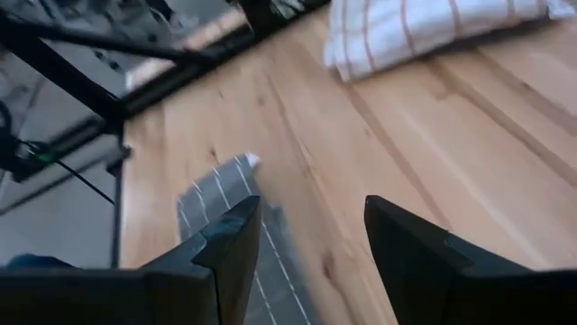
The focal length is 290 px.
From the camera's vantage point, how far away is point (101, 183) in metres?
0.540

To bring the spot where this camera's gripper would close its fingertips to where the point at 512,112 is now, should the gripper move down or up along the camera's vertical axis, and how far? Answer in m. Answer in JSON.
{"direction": "up", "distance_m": 0.075}

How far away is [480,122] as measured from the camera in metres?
0.336

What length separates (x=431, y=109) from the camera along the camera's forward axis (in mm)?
367

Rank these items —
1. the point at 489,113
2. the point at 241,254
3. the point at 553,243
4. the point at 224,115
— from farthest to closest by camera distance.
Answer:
the point at 224,115, the point at 489,113, the point at 553,243, the point at 241,254

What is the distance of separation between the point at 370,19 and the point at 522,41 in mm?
195

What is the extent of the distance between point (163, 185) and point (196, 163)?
0.065m

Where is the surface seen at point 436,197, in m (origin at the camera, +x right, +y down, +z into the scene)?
(0.160, 0.037, 0.311)

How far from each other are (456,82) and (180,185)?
418 millimetres

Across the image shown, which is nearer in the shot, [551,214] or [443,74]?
[551,214]

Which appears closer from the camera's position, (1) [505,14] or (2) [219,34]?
(1) [505,14]

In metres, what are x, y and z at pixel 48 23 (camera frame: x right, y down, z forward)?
(-0.381, -0.223, 0.463)

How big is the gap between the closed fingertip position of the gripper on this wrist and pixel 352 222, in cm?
23.4

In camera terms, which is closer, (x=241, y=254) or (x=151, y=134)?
(x=241, y=254)

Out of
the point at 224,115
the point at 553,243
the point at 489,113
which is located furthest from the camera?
the point at 224,115

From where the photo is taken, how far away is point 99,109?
587 millimetres

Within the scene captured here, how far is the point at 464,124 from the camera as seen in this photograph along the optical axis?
0.342 metres

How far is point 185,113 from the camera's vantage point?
55.4cm

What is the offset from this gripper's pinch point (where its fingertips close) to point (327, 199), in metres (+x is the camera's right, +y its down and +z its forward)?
(0.039, 0.026, 0.246)

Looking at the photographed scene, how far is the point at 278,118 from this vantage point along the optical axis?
45.7cm

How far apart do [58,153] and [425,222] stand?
30.23 inches

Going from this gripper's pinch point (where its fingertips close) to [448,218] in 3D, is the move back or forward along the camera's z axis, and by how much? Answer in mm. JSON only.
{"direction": "forward", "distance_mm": 187}

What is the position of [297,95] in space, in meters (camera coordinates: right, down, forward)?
(0.017, -0.107, 0.467)

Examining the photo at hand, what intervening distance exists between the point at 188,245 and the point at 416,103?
37.8cm

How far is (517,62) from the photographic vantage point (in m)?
0.356

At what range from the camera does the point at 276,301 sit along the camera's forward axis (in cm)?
31.3

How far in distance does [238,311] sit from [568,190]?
0.336 m
